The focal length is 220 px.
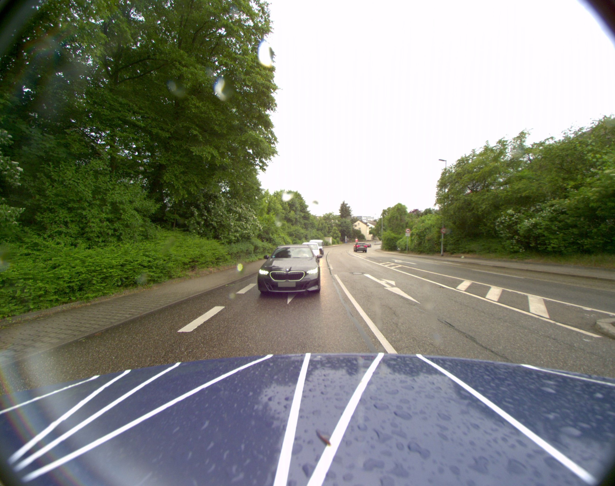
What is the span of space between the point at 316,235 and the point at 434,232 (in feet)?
117

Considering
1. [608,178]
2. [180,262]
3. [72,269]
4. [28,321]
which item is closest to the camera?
[28,321]

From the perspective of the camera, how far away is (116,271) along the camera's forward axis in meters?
6.13

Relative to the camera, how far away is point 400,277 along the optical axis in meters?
10.2

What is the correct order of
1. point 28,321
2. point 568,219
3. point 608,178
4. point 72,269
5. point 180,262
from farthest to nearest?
point 568,219 → point 608,178 → point 180,262 → point 72,269 → point 28,321

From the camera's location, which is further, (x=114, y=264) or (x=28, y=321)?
(x=114, y=264)

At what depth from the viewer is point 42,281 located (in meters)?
4.53

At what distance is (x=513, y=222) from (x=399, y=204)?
1355 inches

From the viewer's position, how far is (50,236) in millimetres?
5411

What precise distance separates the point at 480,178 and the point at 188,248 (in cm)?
2136

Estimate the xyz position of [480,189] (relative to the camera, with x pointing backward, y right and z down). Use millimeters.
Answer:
(-17874, 14220, -4631)

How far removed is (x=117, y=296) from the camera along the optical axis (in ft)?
19.6

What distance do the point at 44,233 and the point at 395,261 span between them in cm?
1954

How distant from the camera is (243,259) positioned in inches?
568

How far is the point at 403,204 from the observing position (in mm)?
48022

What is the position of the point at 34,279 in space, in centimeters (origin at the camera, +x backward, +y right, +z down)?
(-441, -560, 70)

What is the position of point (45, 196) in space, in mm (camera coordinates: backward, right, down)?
(-5412, -6583, -1229)

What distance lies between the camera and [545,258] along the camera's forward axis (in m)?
13.5

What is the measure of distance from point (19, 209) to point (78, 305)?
4.00 metres

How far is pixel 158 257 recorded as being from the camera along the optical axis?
7.34 metres

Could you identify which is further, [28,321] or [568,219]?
[568,219]

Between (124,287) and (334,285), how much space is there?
6.83 meters

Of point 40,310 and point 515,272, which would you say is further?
point 515,272
